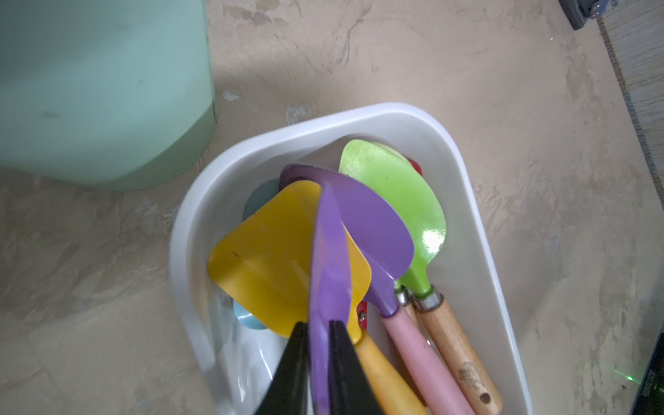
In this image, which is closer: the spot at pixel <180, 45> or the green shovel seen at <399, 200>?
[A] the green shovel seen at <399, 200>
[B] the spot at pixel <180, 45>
[B]
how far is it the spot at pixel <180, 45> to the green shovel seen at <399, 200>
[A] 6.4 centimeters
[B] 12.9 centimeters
[B]
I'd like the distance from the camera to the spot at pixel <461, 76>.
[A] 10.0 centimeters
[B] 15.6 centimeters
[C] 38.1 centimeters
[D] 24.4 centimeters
[D]
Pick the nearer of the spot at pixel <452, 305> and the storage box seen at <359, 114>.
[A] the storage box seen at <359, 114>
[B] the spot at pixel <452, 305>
[A]
